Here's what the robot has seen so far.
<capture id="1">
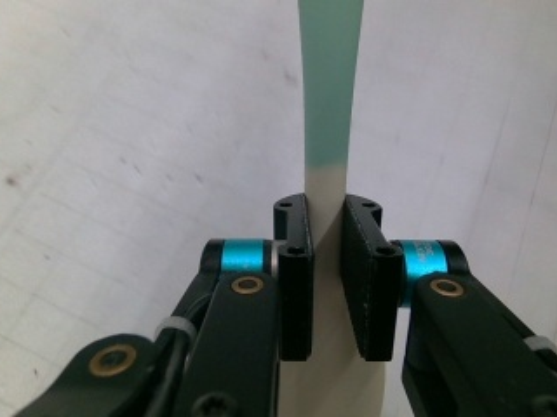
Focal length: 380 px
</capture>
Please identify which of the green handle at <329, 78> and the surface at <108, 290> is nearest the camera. the green handle at <329, 78>
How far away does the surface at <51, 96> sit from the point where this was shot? about 199 millimeters
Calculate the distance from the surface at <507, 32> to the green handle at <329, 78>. about 194 millimeters
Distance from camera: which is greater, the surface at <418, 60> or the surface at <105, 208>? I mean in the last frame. the surface at <418, 60>
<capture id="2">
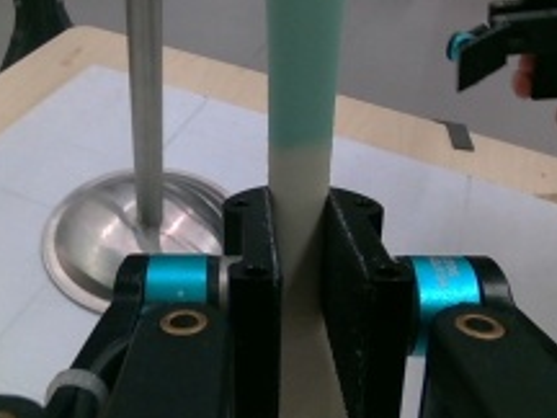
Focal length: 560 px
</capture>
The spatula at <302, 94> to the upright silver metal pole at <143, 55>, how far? about 229 millimeters
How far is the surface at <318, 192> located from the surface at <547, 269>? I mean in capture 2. about 394 millimeters
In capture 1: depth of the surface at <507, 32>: about 214 millimeters
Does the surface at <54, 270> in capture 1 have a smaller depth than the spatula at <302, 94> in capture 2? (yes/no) no
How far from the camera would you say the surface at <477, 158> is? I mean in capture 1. about 188 millimeters
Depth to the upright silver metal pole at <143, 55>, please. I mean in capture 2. about 296 millimeters
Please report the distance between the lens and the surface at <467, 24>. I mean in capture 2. about 2407 millimeters
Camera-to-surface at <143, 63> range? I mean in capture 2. about 299 millimeters
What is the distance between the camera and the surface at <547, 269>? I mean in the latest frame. about 437 millimeters
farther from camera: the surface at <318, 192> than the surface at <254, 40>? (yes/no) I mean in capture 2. no
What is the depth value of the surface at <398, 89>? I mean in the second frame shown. about 1907 millimeters
